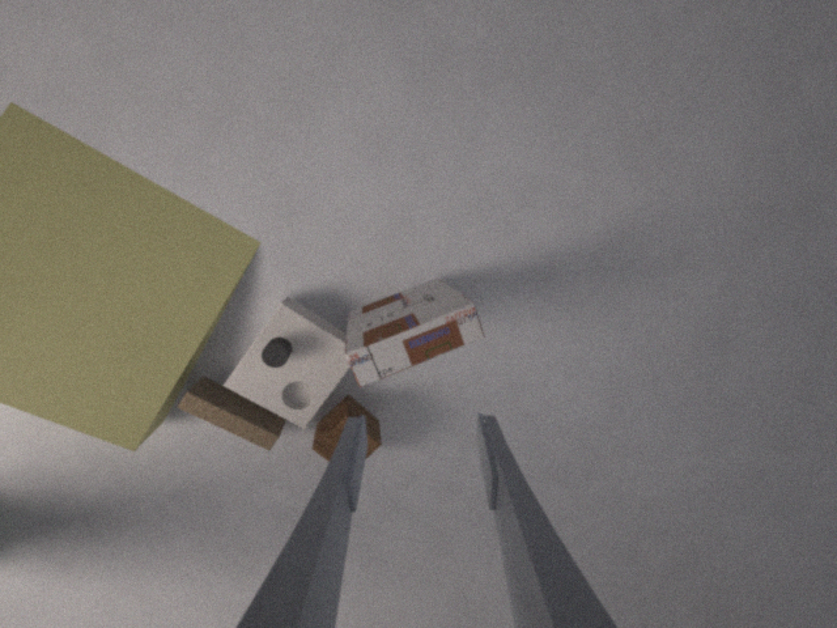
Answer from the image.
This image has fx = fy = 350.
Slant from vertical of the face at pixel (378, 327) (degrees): 0
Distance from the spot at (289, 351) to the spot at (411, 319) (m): 0.098
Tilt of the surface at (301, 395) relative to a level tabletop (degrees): 1
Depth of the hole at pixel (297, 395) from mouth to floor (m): 0.007
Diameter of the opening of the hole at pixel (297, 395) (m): 0.023
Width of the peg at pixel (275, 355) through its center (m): 0.017
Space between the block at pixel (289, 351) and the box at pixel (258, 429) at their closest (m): 0.012
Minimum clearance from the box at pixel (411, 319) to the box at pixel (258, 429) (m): 0.091
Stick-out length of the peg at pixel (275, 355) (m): 0.015
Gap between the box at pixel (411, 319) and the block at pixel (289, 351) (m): 0.005
